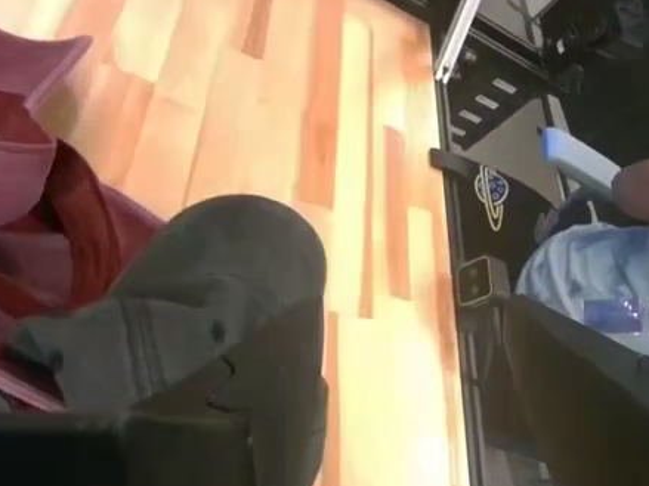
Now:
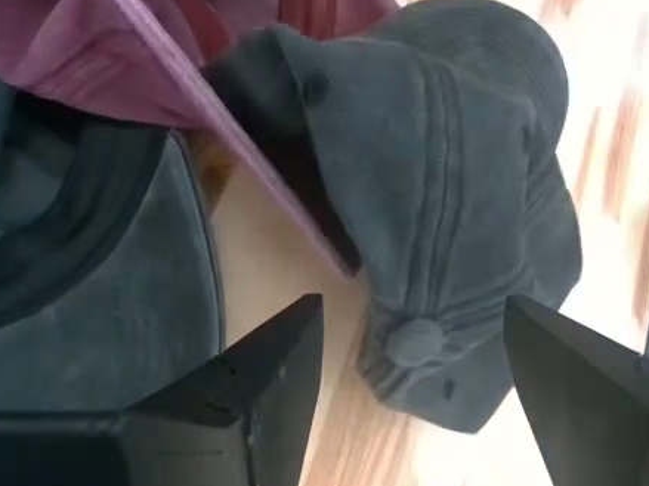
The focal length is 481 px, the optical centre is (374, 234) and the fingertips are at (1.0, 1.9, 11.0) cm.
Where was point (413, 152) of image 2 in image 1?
[125, 381]
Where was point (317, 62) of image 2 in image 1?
[55, 345]
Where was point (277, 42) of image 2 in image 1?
[37, 338]
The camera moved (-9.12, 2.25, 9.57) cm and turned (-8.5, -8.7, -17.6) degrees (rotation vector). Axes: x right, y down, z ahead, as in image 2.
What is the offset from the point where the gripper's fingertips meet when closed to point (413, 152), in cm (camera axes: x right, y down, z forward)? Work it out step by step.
Match in image 1: (125, 381)
Lens distortion: small
Without the rotation = (125, 381) rotated by (8.5, 8.7, 17.6) degrees = (196, 236)
Disparity in x = 196 - 413 = -217 px
Pixels from centre = 196 - 374 = -178 px
Depth = (focal length * move right - pixels from centre * move ahead) / disparity = (481 * (-9.12) - (-178) * 9.57) / (-217) = (-4386.72 - (-1703.46)) / (-217) = -2683.26 / (-217) = 12.4 cm
Right of the camera = (x - centre x) * depth / focal length = (413 - 374) * 12.4 / 481 = 1.0 cm
Down from the camera = (y - centre y) * depth / focal length = (152 - 234) * 12.4 / 481 = -2.1 cm
From the fingertips = (right, down, depth) - fingertips = (1.0, -2.1, 12.4) - (1.0, 1.9, 11.0) = (0.0, -4.0, 1.4) cm
Between the fingers? no
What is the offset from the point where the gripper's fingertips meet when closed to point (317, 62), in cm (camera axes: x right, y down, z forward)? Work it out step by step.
Match in image 1: (55, 345)
Lens distortion: small
Without the rotation = (55, 345) rotated by (8.5, 8.7, 17.6) degrees = (146, 186)
Disparity in x = 146 - 317 = -171 px
Pixels from centre = 146 - 374 = -228 px
Depth = (focal length * move right - pixels from centre * move ahead) / disparity = (481 * (-9.12) - (-228) * 9.57) / (-171) = (-4386.72 - (-2181.96)) / (-171) = -2204.76 / (-171) = 12.9 cm
Right of the camera = (x - centre x) * depth / focal length = (317 - 374) * 12.9 / 481 = -1.5 cm
Down from the camera = (y - centre y) * depth / focal length = (62 - 234) * 12.9 / 481 = -4.6 cm
From the fingertips = (right, down, depth) - fingertips = (-1.5, -4.6, 12.9) - (1.0, 1.9, 11.0) = (-2.5, -6.5, 1.9) cm
Between the fingers? no
